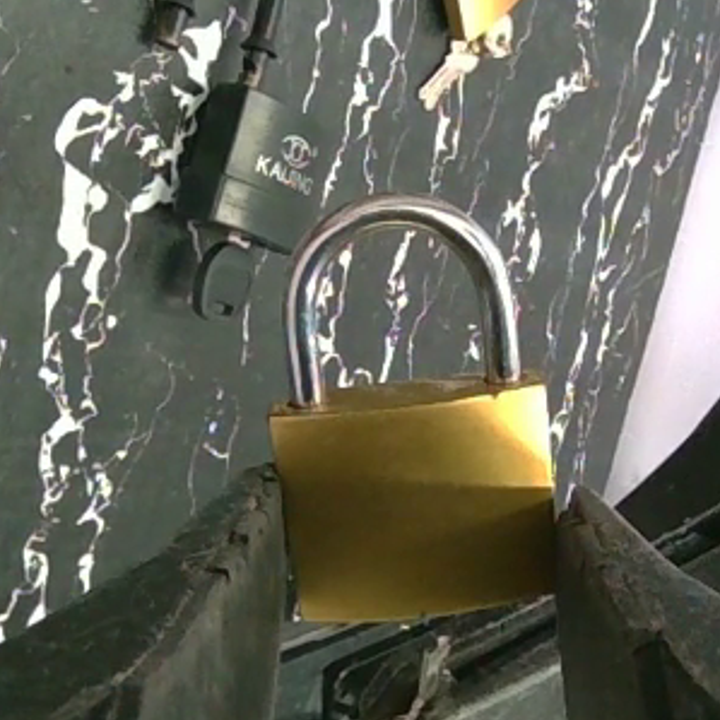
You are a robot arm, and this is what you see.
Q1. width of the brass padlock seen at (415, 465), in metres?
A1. 0.036 metres

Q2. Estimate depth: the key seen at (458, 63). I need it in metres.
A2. 0.468 metres

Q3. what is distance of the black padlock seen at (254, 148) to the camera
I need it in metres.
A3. 0.348 metres

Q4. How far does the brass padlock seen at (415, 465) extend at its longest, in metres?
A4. 0.056 metres

